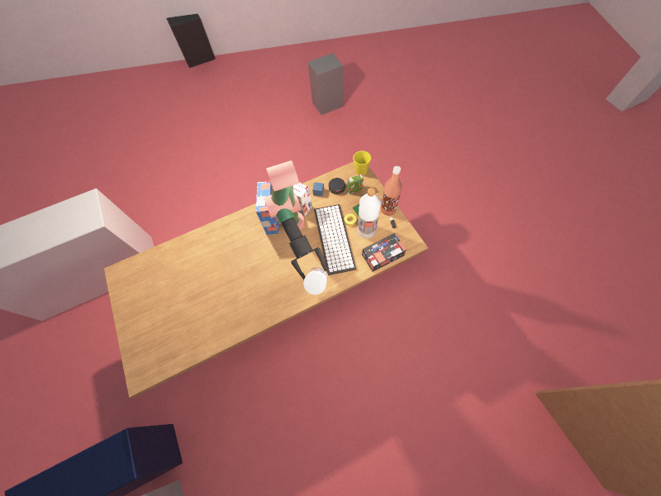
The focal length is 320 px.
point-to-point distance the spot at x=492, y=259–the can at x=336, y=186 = 121 cm
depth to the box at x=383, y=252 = 142 cm
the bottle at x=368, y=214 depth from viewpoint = 134 cm
